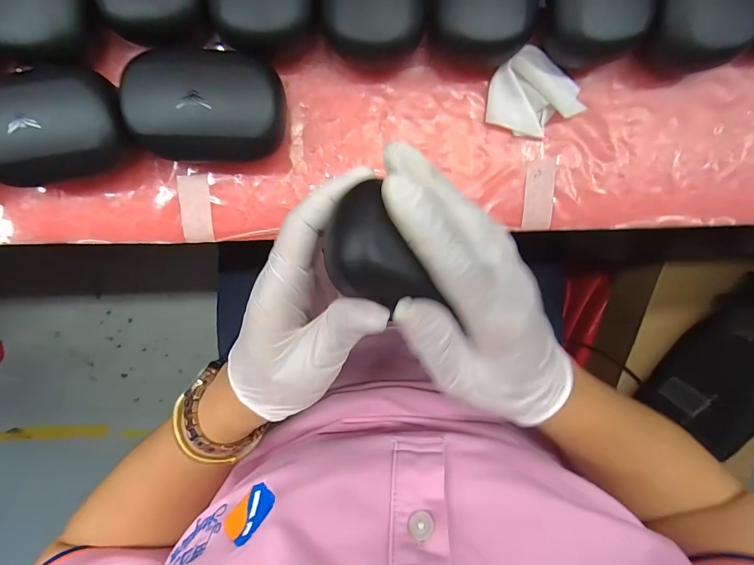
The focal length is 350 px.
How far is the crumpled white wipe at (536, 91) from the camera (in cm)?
21.9
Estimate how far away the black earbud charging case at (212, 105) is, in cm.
20.5
